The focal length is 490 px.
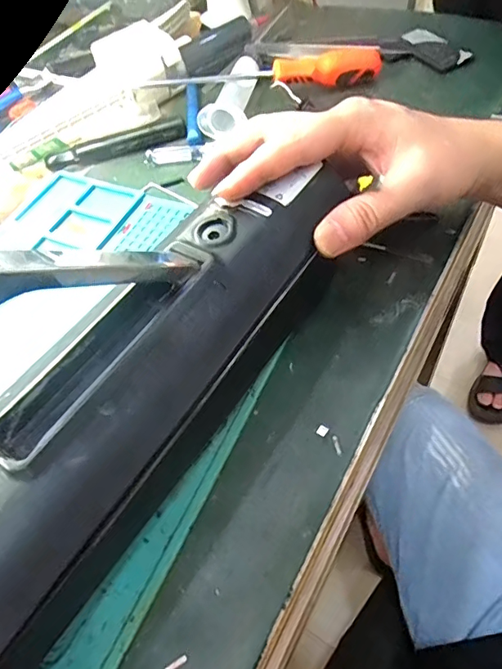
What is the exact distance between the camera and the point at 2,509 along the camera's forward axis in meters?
0.17

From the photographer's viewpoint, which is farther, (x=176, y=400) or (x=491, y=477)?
(x=491, y=477)

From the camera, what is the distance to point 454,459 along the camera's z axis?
48.5cm

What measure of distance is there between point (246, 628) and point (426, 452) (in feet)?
1.10

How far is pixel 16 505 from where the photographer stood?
0.566 ft

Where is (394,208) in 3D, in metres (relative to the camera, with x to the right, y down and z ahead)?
(0.073, -0.064, 0.247)

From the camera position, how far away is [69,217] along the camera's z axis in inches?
14.90

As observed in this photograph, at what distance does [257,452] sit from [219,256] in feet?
0.34

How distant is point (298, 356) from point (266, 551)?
10.8 centimetres

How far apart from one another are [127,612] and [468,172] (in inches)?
11.01

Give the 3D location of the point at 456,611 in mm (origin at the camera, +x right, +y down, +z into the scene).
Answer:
(189, 254, 447)

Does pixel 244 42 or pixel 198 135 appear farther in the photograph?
pixel 244 42

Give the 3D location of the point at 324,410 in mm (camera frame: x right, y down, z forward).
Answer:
(39, 41, 263)

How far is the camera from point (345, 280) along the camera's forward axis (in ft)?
1.03

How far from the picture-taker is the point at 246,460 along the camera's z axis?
10.02 inches

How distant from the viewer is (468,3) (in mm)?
713

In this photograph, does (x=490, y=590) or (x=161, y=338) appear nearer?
(x=161, y=338)

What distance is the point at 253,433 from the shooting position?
0.861 feet

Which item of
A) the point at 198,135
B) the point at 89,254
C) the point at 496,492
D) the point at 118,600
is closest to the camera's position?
the point at 118,600

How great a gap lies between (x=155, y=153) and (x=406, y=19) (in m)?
0.31

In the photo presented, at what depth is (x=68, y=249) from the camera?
0.36 m

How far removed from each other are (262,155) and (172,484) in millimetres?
173

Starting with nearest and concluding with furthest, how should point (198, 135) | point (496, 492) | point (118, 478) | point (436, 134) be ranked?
point (118, 478)
point (436, 134)
point (198, 135)
point (496, 492)
